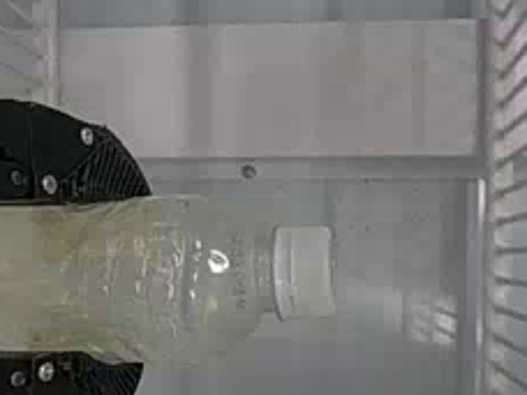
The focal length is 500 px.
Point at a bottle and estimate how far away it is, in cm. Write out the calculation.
Position in the image: (142, 280)
Opposite edges: (113, 204), (113, 361)
Size in the image = 361 - 204 = 157 px
Real size ≈ 4.8 cm
Distance = focal length * real size / size in the image = 500 * 4.8 / 157 = 15.3 cm
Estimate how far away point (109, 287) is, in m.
0.145
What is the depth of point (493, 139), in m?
0.290
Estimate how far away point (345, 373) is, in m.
0.338
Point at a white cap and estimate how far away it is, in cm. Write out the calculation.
Position in the image: (301, 243)
Opposite edges: (303, 227), (303, 315)
Size in the image = 315 - 227 = 88 px
Real size ≈ 2.8 cm
Distance = focal length * real size / size in the image = 500 * 2.8 / 88 = 15.9 cm
